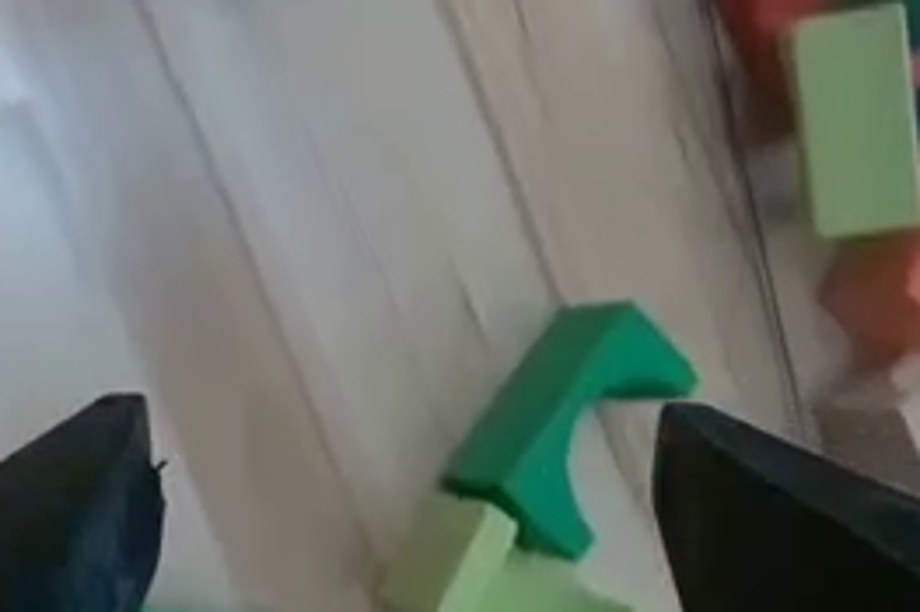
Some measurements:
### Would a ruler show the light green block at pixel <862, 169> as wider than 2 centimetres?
Yes

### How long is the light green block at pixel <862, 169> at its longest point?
Judging from the image, the light green block at pixel <862, 169> is about 6.1 centimetres long.

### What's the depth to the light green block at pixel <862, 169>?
From the lens, the light green block at pixel <862, 169> is about 31.1 centimetres away.

